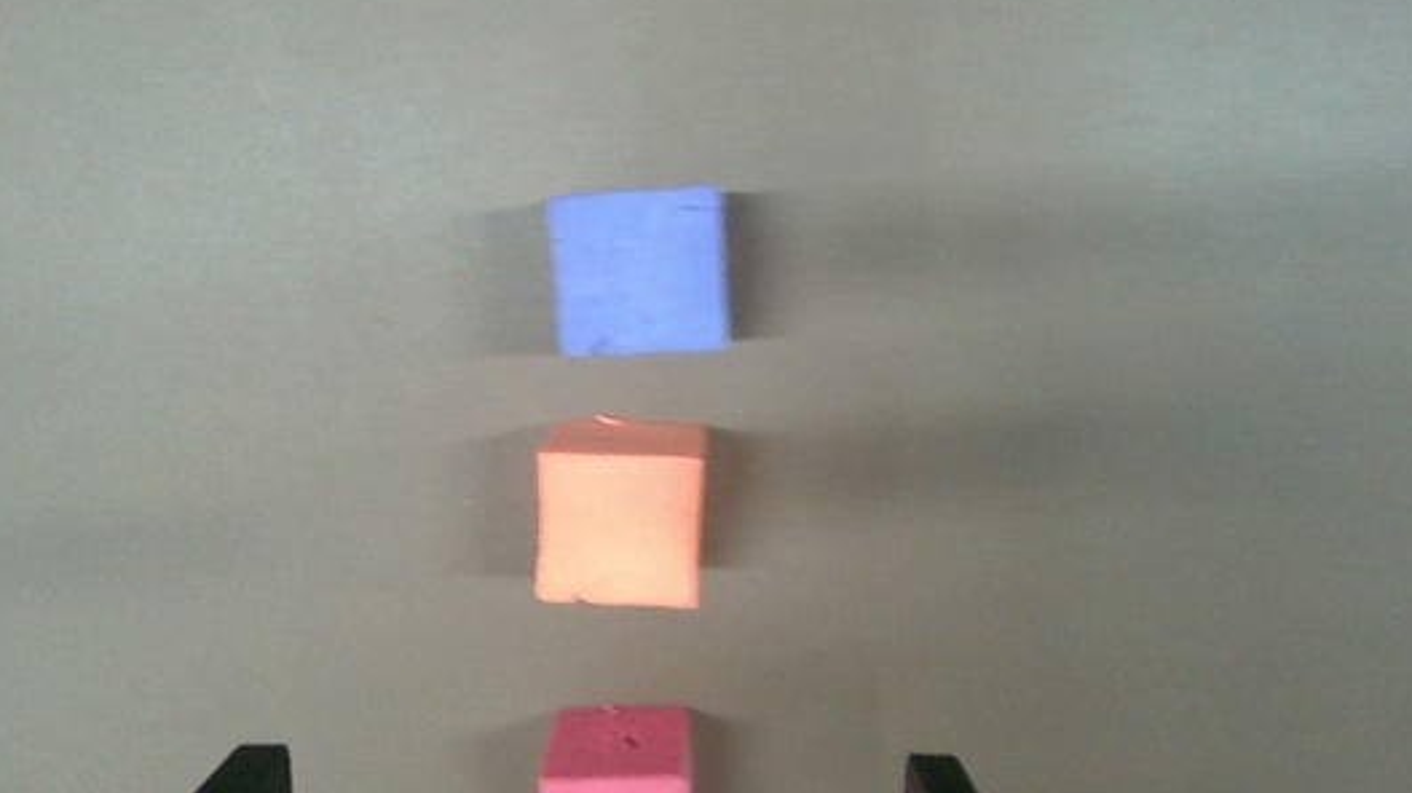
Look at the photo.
the purple-blue cube at <641, 255> measured width: 62 mm
